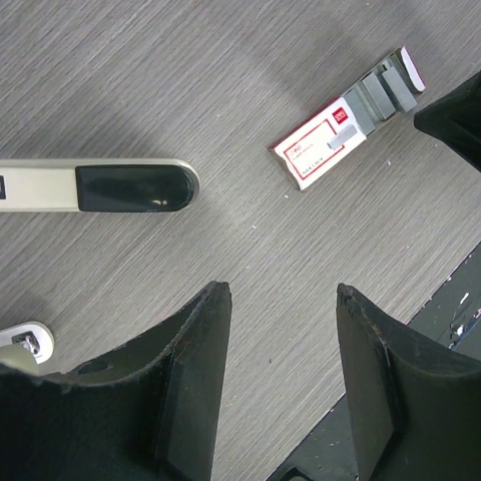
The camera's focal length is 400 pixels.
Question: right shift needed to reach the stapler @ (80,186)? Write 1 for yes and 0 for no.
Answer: 0

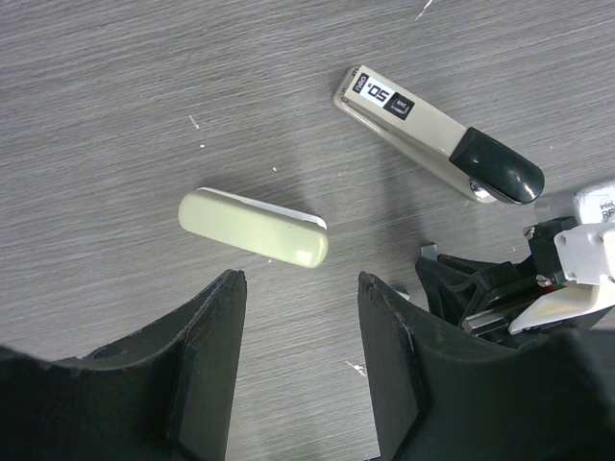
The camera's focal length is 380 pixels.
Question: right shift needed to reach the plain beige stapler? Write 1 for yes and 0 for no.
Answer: 0

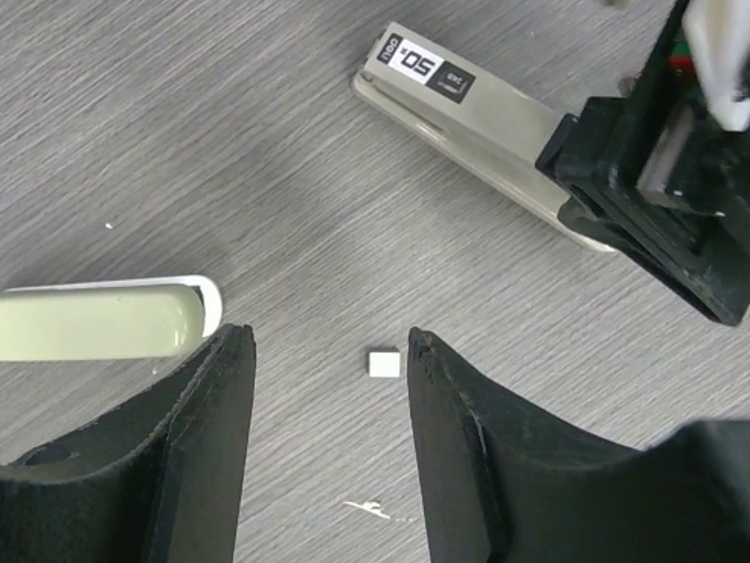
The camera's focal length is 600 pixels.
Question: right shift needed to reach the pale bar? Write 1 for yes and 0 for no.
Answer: 0

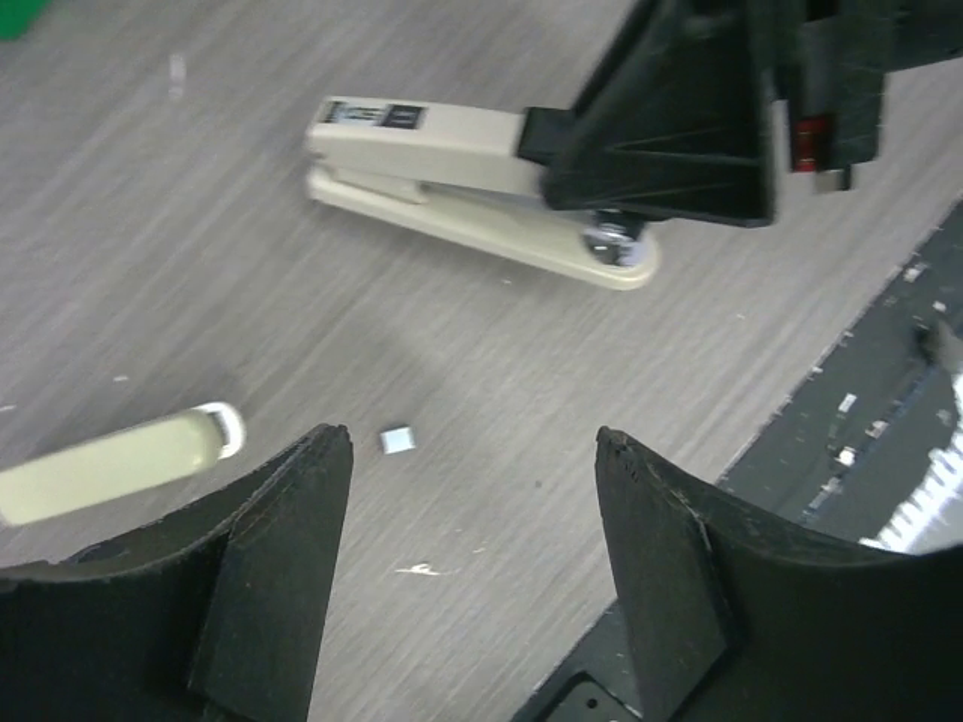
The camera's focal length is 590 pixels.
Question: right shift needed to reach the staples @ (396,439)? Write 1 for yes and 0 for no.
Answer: 0

